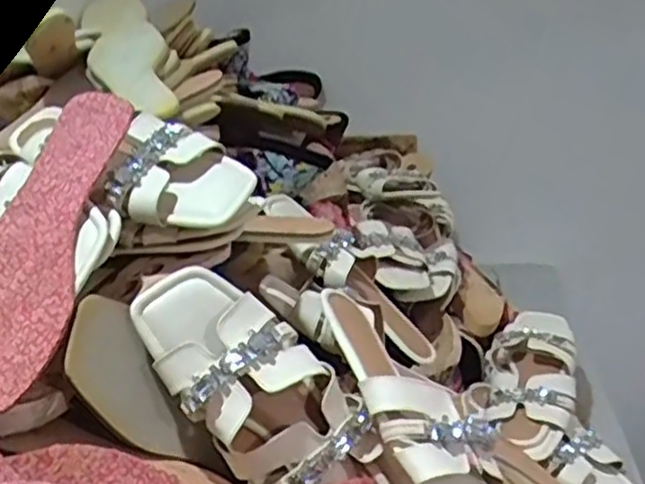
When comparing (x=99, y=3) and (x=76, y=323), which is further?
(x=99, y=3)

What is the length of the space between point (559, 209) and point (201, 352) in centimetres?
86.4

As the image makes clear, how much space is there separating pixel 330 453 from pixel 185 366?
4.72 inches

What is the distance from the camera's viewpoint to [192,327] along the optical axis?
20.26 inches

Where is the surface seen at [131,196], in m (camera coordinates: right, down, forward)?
(-0.141, -0.034, 0.526)

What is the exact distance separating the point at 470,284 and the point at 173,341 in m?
0.621

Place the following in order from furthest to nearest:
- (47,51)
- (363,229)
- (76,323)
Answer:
(363,229)
(47,51)
(76,323)

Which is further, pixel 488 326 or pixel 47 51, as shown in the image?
pixel 488 326

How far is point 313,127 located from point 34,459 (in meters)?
0.662

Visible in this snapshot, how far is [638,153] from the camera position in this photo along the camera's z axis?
0.896 meters

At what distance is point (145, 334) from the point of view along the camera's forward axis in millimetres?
499

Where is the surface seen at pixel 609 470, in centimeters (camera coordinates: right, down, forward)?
(32.0, 25.4, 80.4)

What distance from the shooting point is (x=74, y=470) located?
1.449 feet

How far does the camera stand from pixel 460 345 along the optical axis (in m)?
0.925

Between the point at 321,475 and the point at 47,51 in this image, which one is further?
the point at 47,51

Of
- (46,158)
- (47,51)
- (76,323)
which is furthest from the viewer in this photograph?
(47,51)

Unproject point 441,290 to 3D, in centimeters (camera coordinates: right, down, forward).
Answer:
(15.9, 6.5, 96.2)

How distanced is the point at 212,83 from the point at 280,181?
152mm

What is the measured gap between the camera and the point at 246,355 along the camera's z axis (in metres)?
0.488

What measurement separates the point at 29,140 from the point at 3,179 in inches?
2.67

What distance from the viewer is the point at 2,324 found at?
0.465 m

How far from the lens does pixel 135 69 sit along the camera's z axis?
742 millimetres

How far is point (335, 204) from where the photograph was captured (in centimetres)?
86.8
